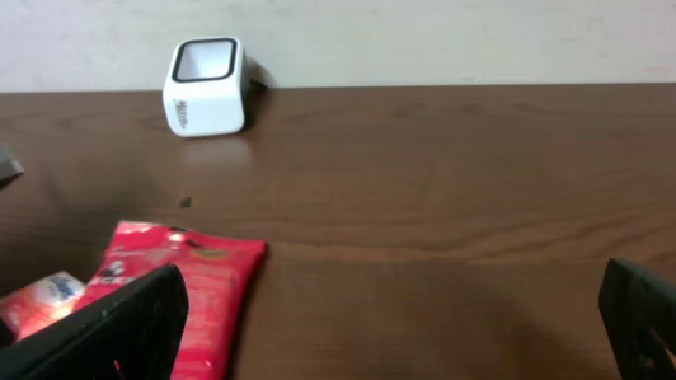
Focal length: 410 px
Prompt: How far back from the lens is the orange-and-white packet at column 38, row 304? Tell me briefly.
Response: Looks like 25.3 centimetres.

Prompt: Operator question: is the orange-and-white packet at column 38, row 304 on the right of the gripper? (Y/N)
Response: N

